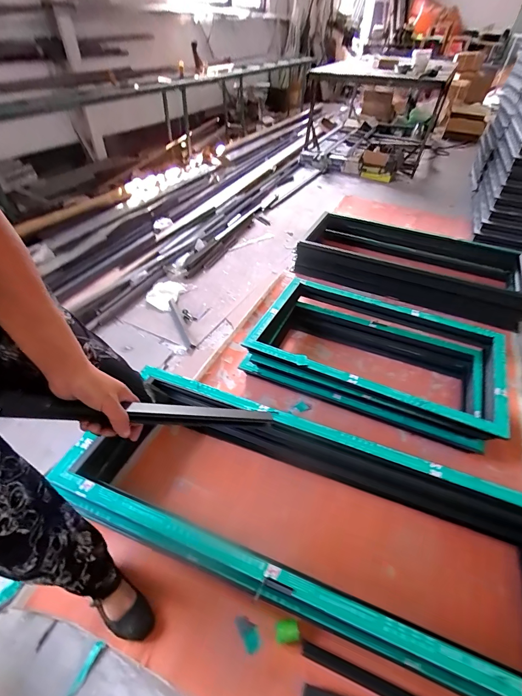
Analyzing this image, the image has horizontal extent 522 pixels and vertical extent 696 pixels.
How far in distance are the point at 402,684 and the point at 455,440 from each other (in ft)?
2.405

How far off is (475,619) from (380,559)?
0.265 m

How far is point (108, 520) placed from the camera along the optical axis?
2.872 feet

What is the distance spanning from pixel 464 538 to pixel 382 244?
1794mm

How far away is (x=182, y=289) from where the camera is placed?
6.296 feet

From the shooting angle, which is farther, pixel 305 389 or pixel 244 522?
pixel 305 389

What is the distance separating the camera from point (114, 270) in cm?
197.8

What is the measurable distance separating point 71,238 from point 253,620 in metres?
2.564

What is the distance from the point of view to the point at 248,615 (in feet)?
2.665

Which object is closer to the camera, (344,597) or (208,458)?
(344,597)

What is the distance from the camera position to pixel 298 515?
1028mm

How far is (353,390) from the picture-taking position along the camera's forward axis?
119.3 centimetres

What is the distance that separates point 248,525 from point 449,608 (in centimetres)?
60.9

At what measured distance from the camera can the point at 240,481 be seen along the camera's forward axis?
3.710ft

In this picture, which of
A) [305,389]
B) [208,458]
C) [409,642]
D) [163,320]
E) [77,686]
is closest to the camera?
[409,642]

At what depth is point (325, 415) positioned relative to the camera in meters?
1.298

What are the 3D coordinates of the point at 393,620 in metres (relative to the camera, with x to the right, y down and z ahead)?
(0.295, 0.605, 0.667)

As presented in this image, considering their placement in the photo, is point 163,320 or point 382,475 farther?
point 163,320

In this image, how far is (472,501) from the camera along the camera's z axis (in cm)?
90.2

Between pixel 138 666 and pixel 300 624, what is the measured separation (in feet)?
1.345

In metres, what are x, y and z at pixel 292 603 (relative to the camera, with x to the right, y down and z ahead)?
(0.076, 0.612, 0.725)

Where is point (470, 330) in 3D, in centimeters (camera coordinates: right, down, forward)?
(92.5, -7.0, 141.7)

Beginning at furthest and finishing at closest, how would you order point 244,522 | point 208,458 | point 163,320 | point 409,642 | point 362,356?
point 163,320, point 362,356, point 208,458, point 244,522, point 409,642
